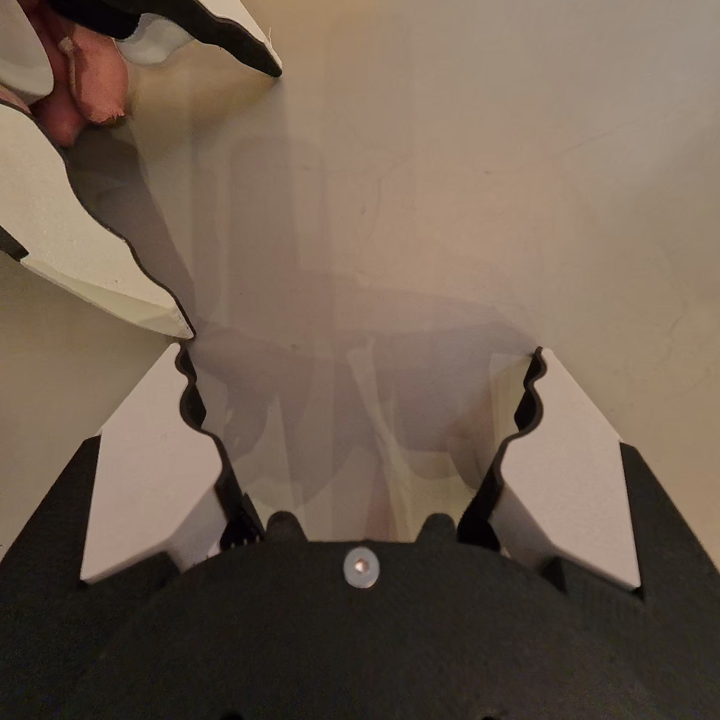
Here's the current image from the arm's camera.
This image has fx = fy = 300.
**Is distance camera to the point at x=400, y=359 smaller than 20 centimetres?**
yes

